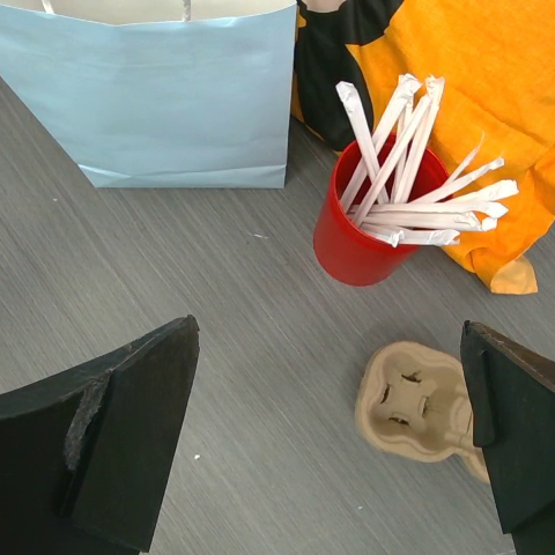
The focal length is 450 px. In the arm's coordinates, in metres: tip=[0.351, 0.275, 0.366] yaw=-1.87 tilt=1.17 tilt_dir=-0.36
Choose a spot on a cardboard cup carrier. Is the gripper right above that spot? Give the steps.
Cardboard cup carrier: pixel (409, 405)
Spot straight below the gripper: (280, 386)
Gap right in the image ≈ 0.133 m
Gap up in the image ≈ -0.019 m
Image right, in the arm's axes = (cos(yaw), sin(yaw)) = (cos(-1.87), sin(-1.87)) = (-0.295, -0.956)
Image up, in the arm's axes = (-sin(yaw), cos(yaw)) = (0.956, -0.295)
Move = gap right × image right + gap up × image up = 0.133 × (-0.295, -0.956) + (-0.019) × (0.956, -0.295) = (-0.057, -0.122) m
New position = tip + move = (0.351, 0.275) + (-0.057, -0.122) = (0.294, 0.153) m
Distance to move = √((-0.057)² + (-0.122)²) = 0.135 m
Lined up (within 0.02 m)? 0.135 ≥ 0.02, so no
